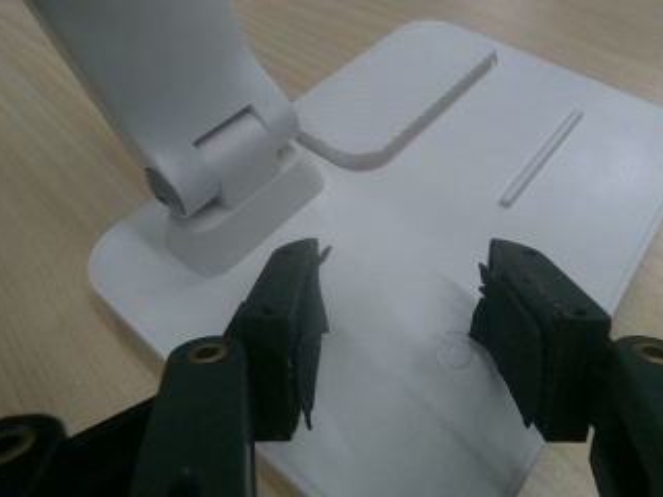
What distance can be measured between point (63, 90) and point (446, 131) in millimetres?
176

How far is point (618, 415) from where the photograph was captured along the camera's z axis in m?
0.060

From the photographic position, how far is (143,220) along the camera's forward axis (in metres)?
0.133

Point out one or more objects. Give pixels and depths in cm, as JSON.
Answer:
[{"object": "base plate", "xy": [504, 133], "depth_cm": 14.8}]

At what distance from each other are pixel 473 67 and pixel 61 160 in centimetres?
16.3

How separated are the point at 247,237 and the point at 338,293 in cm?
2.9

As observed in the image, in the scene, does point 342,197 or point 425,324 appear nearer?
point 425,324

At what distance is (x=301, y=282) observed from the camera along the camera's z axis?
0.080m

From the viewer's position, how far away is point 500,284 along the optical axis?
0.083 m

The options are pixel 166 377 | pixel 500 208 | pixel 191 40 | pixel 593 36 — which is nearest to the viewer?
pixel 166 377

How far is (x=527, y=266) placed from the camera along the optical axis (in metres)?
0.080

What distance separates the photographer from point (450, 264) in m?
0.119

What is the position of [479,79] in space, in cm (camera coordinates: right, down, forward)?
(5.6, -6.4, 16.6)

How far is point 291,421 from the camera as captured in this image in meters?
0.072

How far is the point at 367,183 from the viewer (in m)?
0.138

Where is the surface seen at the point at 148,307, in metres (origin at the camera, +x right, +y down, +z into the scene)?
(-0.046, 0.015, 0.117)

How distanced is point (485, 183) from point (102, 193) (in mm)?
134

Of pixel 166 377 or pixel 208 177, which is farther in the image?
pixel 208 177
